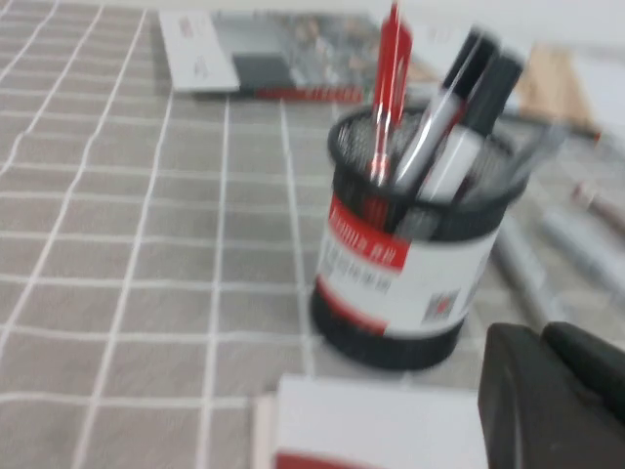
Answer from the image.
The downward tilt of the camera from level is 36°.
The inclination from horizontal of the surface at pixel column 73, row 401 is 0°.
